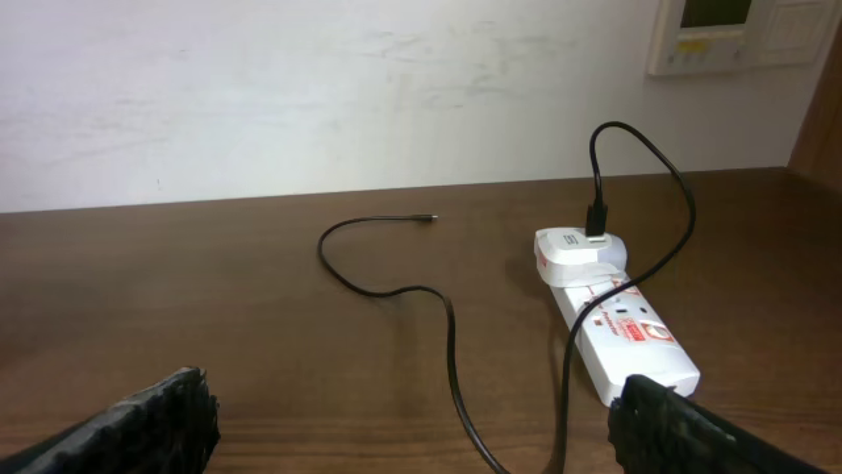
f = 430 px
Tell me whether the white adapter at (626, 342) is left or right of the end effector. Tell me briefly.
Pretty sure it's right.

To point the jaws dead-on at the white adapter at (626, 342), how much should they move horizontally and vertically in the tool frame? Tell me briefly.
You'd move 14.7 cm to the right and 12.2 cm down.

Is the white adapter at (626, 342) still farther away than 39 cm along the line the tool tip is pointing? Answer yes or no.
No

